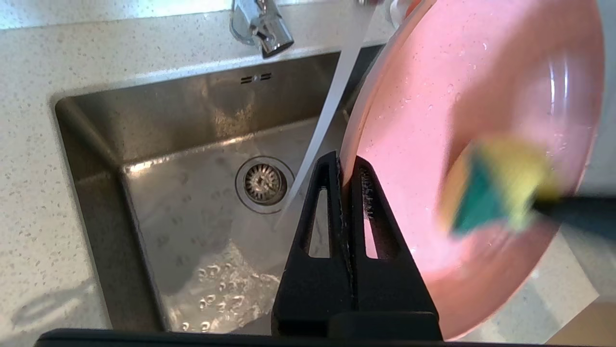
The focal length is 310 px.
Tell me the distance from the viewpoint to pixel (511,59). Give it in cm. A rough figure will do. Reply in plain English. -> Pixel (511,59) has a depth from the camera of 17 centimetres.
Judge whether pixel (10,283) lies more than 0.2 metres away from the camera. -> yes
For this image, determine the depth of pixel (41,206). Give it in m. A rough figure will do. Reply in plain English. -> Measured from the camera, pixel (41,206) is 0.31 metres away.
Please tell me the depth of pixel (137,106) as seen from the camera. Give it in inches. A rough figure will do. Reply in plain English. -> Along the camera's viewing axis, pixel (137,106) is 17 inches out.
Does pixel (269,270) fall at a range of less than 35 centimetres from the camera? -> no
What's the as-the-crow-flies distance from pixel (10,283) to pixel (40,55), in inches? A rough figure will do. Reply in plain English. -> The straight-line distance between pixel (10,283) and pixel (40,55) is 10 inches.
